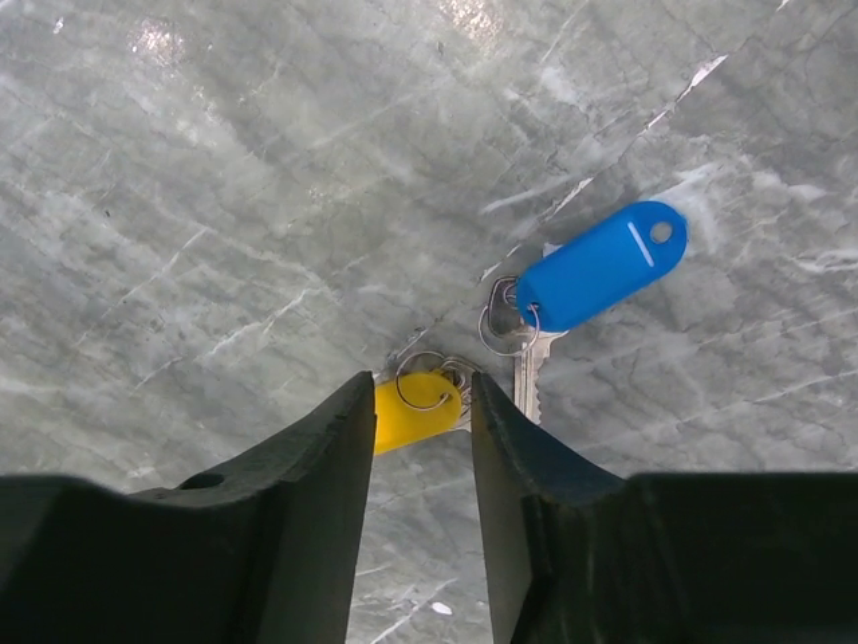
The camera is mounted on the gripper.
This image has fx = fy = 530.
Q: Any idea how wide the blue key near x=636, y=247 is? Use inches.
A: 0.8 inches
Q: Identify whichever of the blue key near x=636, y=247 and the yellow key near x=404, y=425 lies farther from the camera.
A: the yellow key
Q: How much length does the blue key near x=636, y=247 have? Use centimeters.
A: 4.9 centimeters
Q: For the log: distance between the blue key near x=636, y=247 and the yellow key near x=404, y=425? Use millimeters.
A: 85 millimeters
